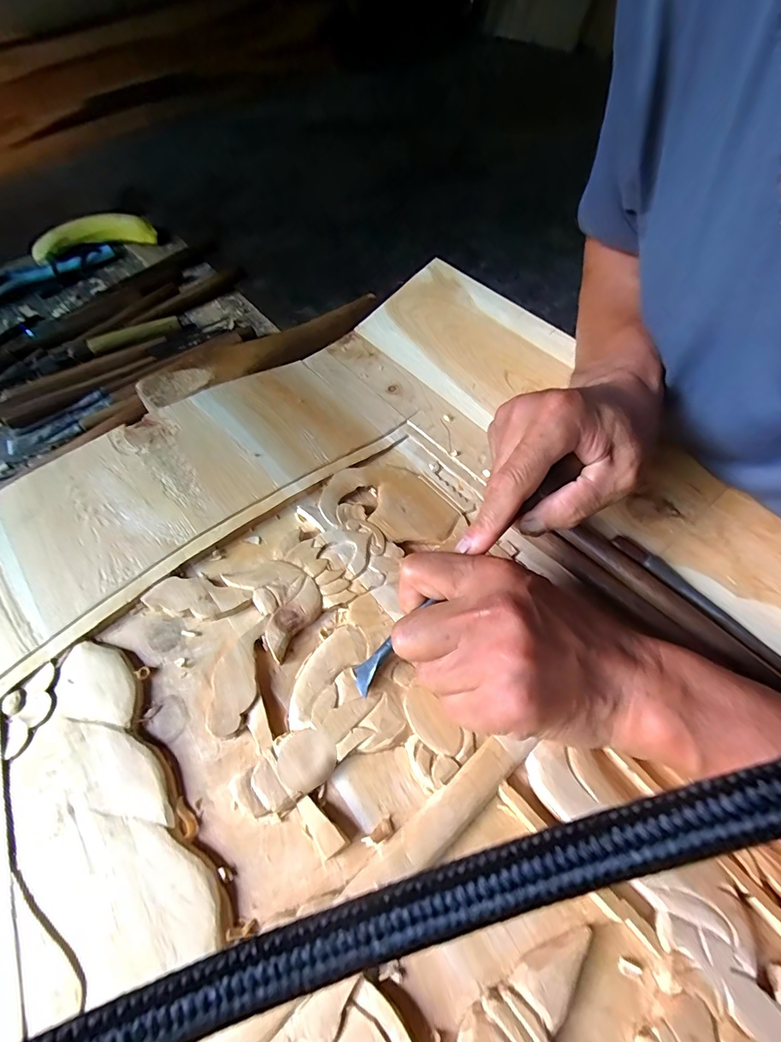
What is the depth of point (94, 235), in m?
0.54
